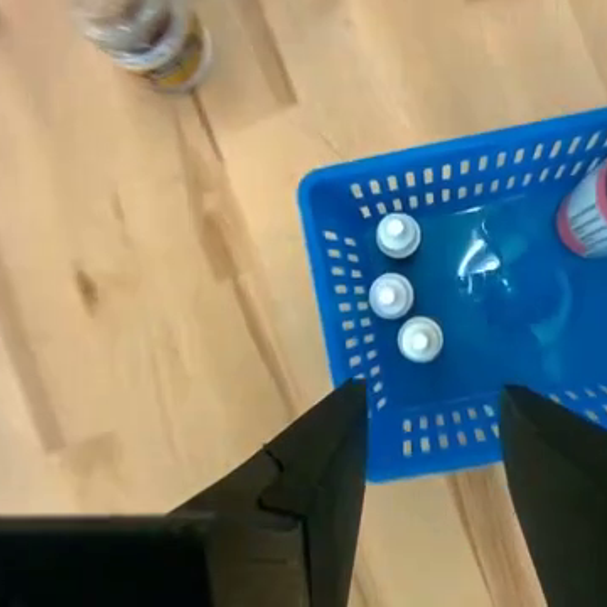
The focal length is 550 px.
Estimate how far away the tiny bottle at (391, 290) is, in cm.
20.3
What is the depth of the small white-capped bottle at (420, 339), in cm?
21.2
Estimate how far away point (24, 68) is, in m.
0.265
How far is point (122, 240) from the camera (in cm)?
26.1
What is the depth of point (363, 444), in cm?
9.8
